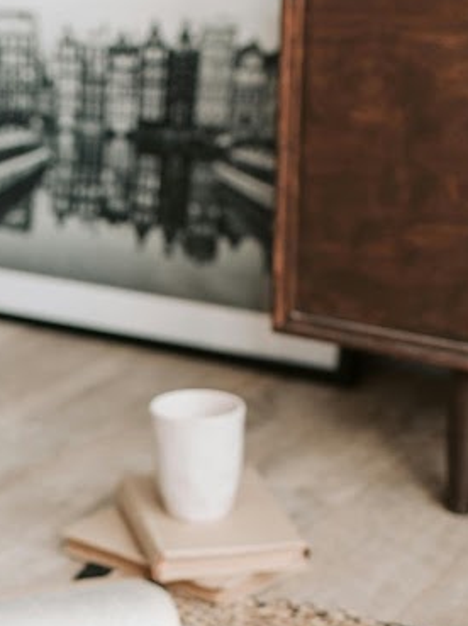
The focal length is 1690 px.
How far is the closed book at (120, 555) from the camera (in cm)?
181.4
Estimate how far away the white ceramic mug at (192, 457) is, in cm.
175.7
